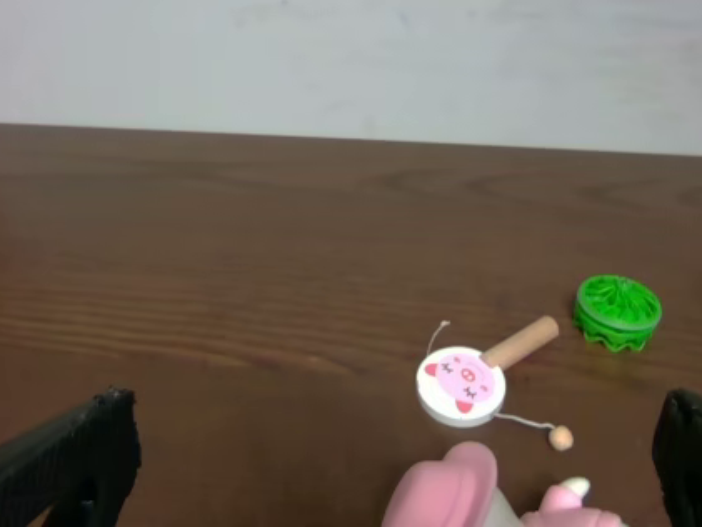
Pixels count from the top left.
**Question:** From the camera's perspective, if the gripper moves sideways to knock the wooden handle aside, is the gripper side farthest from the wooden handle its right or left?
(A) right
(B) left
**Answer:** (B) left

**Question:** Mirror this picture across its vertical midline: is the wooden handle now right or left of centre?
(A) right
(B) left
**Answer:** (B) left

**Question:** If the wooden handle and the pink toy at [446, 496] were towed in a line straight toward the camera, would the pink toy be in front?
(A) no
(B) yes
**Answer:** (B) yes

